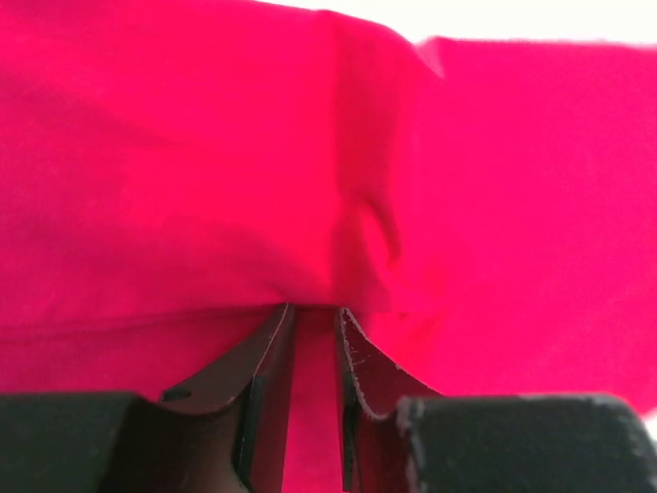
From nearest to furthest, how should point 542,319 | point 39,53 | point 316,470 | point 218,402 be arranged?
point 218,402, point 39,53, point 316,470, point 542,319

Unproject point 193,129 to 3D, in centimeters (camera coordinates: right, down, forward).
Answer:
(-4.5, -3.8, 12.7)

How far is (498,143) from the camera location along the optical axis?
0.532 ft

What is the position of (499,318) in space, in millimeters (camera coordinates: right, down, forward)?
(68, 29, 165)

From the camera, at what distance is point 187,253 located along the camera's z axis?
12.6 cm

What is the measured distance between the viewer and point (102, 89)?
0.383ft

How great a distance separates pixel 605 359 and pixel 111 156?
21.9 centimetres

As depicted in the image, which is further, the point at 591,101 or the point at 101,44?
the point at 591,101

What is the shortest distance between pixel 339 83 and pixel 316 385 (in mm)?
109

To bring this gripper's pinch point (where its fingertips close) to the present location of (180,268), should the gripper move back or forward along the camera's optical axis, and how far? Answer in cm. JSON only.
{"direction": "back", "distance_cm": 2.2}

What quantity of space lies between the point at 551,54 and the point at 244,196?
14.0cm

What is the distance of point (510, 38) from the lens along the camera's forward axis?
0.175 m

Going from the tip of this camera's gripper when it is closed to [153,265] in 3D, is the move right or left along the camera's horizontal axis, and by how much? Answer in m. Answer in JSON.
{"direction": "left", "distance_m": 0.048}

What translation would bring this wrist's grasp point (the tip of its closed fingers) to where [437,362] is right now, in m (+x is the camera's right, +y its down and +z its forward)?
(0.049, 0.020, 0.010)

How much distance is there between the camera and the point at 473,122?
0.520ft

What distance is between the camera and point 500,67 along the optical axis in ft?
0.523

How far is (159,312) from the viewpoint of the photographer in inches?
4.99

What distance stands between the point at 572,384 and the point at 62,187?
213mm

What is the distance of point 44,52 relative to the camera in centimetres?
11.1

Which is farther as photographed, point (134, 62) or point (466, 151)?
point (466, 151)

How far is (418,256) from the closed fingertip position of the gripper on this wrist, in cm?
4.5

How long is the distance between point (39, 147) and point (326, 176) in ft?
0.283

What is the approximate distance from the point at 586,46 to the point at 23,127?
0.692 feet

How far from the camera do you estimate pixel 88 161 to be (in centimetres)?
11.8

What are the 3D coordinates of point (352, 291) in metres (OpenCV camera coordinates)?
(0.006, 0.015, 0.144)

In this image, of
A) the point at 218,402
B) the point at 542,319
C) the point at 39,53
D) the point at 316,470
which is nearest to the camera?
the point at 218,402
